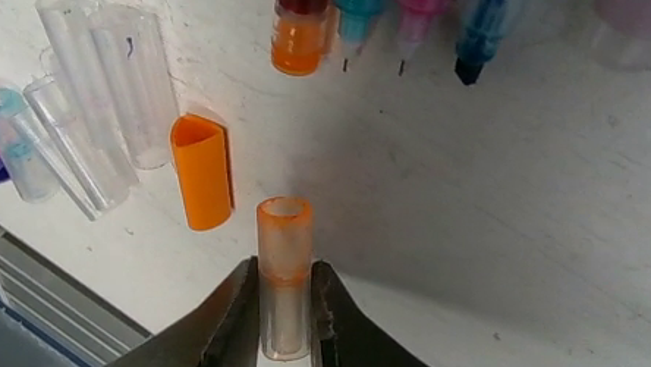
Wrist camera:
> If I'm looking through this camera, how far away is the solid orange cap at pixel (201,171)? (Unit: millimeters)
Maybe 141 millimeters.
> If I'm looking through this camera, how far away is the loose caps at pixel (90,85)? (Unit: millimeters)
Maybe 140 millimeters.
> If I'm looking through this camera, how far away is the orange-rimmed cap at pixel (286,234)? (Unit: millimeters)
Maybe 130 millimeters.
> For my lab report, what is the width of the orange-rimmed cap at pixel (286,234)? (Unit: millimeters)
Something like 12 millimeters.
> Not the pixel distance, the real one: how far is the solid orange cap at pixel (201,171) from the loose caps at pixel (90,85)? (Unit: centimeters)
roughly 3.4 centimeters
